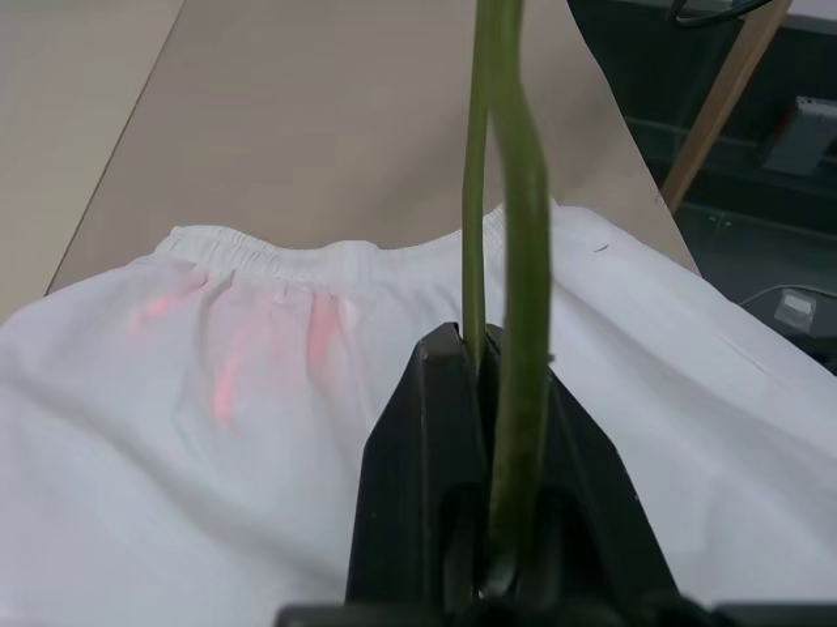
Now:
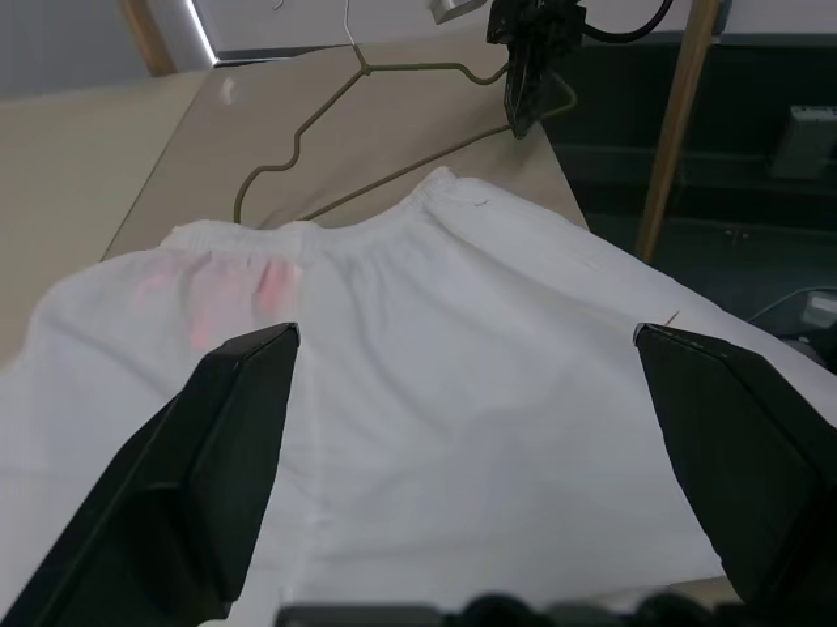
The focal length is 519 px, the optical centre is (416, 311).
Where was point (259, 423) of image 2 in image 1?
on the gripper
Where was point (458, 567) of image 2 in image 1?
out of view
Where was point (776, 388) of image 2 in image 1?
on the gripper
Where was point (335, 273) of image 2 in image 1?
[403, 317]
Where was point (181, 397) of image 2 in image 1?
on the gripper
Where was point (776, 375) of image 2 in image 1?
on the gripper
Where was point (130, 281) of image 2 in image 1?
[121, 308]
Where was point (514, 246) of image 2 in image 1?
[635, 303]
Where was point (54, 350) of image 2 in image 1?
[19, 406]
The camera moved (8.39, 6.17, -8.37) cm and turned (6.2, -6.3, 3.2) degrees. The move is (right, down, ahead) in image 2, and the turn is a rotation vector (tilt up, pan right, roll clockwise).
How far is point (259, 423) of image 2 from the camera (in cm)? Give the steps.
In image 1: it moves with the camera, so can't triangulate
Estimated depth ≈ 8.0 cm
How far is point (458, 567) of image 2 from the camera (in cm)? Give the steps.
In image 1: out of view, so can't triangulate
Estimated depth ≈ 23.5 cm
